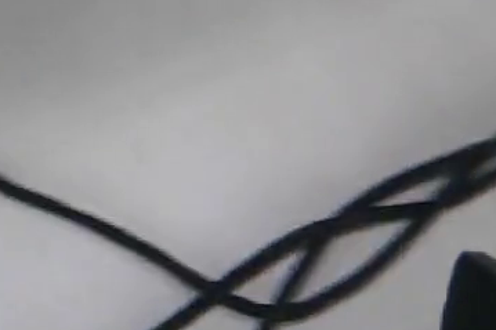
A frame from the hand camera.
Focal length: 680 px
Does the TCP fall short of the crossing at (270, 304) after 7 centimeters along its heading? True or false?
true
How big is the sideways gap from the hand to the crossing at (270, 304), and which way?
right by 4.8 centimeters
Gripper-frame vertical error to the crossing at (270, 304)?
down by 10.3 centimeters
